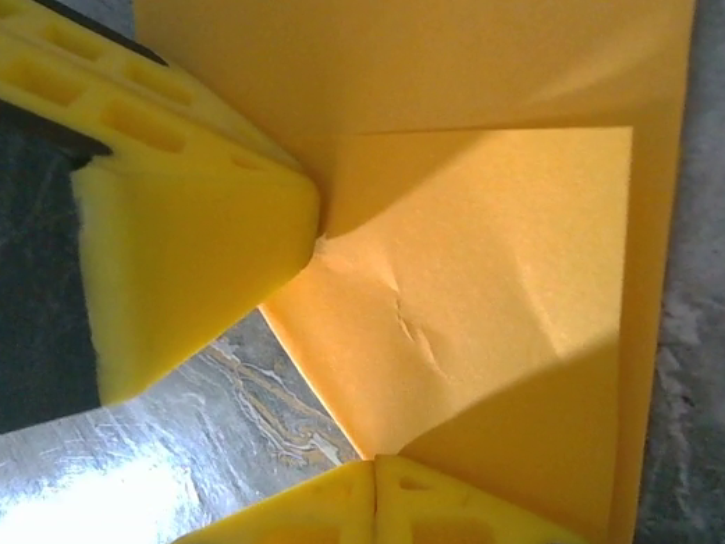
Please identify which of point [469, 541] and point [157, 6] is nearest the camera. Point [469, 541], I think.
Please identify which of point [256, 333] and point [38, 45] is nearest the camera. Point [38, 45], I think.
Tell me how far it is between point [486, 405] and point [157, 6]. Best guess: 9.2 centimetres.
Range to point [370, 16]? 7.8 centimetres from the camera.
